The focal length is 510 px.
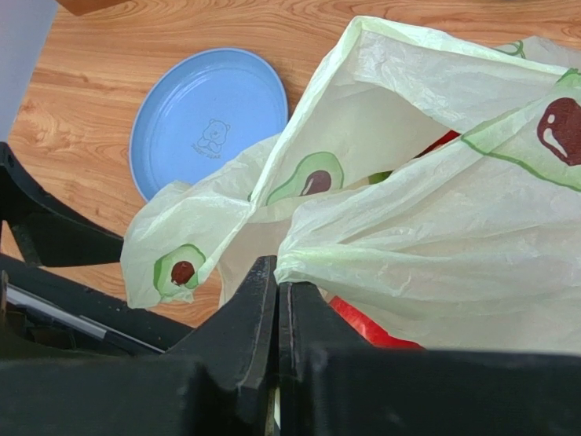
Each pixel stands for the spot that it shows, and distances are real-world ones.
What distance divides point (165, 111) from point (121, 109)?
0.08 m

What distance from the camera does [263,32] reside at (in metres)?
0.58

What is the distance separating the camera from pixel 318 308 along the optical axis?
0.10m

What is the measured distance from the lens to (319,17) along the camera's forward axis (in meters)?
0.56

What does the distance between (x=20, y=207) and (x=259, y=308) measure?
25.1 cm

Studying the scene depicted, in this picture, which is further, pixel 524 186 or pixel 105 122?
pixel 105 122

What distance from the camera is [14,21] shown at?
2.336ft

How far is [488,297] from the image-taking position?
14.3 cm

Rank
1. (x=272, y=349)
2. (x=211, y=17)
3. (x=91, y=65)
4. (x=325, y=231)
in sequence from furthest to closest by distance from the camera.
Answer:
(x=91, y=65) → (x=211, y=17) → (x=325, y=231) → (x=272, y=349)

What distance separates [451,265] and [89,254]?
0.909 feet

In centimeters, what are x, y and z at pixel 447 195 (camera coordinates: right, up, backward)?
(4.4, 0.6, -14.2)

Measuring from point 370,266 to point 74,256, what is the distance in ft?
0.89

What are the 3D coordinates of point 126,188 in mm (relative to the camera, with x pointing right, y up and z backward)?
(-198, 35, -607)

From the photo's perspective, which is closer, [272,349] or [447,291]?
[272,349]

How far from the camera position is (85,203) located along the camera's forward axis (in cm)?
62.7

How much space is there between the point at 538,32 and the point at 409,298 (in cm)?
42.2

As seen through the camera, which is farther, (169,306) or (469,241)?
(169,306)

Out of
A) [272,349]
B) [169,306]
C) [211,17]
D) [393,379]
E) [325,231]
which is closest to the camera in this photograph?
[393,379]

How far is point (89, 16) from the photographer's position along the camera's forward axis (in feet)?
2.33

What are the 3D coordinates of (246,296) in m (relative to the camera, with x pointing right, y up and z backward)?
(-0.010, -0.018, -0.114)

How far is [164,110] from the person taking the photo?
23.58 inches

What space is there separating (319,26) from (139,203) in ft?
0.95

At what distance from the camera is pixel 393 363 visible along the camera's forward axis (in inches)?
1.36
